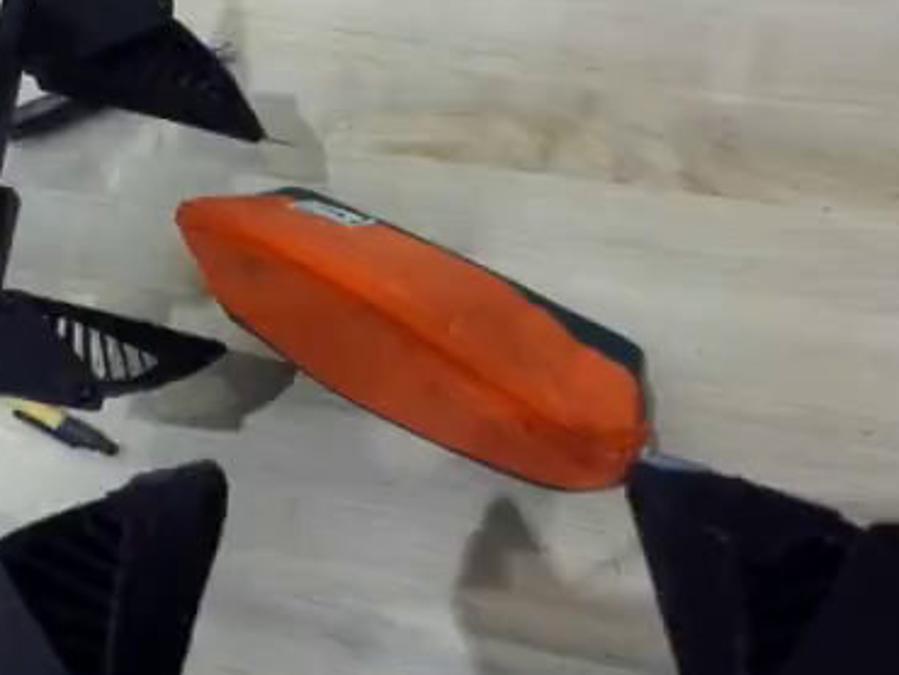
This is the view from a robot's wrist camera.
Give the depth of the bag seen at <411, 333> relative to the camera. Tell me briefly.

About 352 millimetres from the camera.

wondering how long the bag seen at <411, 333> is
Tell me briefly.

I'd say 224 millimetres.

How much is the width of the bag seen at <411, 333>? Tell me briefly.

Probably around 83 millimetres.

